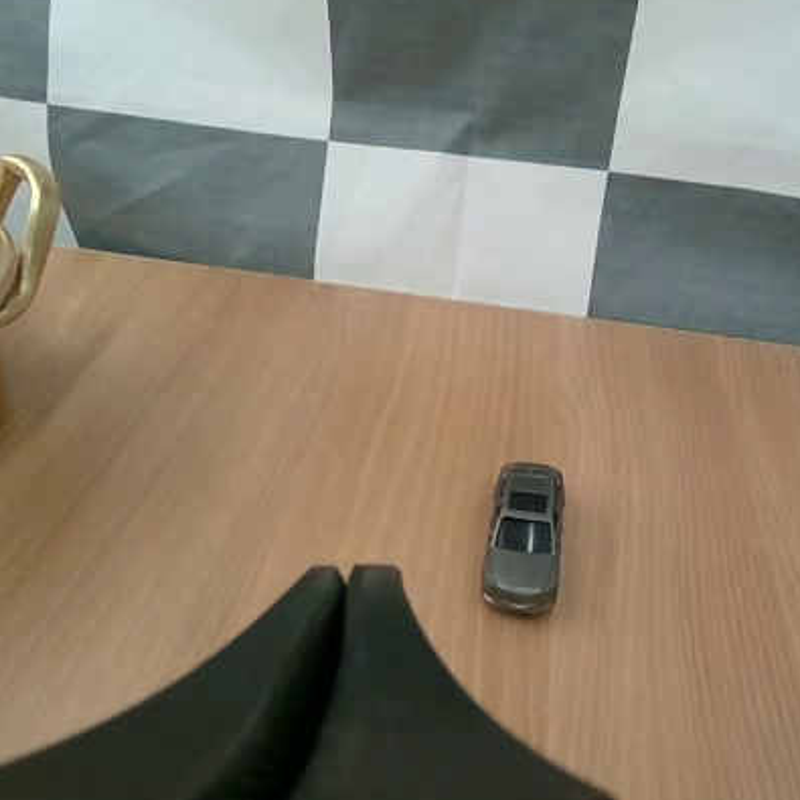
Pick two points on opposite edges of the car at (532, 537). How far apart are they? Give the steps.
Actual size ≈ 2.5 cm
Edge pixels: (491, 535), (561, 540)
Size in pixels = √((561 − 491)² + (540 − 535)²) = 70 px
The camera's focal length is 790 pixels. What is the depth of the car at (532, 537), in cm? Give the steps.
Depth = focal length × actual size ÷ size in pixels = 790 × 2.5 ÷ 70 = 28.2 cm
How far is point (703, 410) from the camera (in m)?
0.379
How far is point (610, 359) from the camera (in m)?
0.409
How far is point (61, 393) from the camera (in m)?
0.352
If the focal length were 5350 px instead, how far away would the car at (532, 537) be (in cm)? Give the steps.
Depth = focal length × actual size ÷ size in pixels = 5350 × 2.5 ÷ 70 = 191.1 cm
